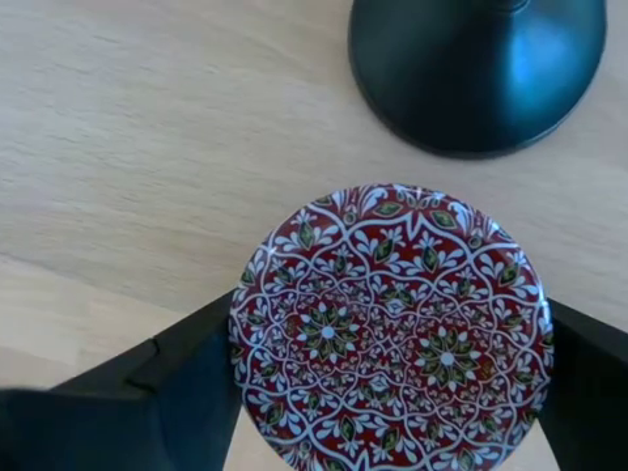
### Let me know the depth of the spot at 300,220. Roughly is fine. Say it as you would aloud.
eight centimetres

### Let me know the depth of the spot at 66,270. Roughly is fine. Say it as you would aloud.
thirteen centimetres

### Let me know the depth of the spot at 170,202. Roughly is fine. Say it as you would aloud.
thirteen centimetres

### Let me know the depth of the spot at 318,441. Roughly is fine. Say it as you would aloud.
eight centimetres

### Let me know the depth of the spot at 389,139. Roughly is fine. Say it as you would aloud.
twelve centimetres

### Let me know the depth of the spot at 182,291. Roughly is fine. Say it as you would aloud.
thirteen centimetres

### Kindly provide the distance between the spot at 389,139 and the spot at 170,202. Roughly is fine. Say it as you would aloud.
seven centimetres

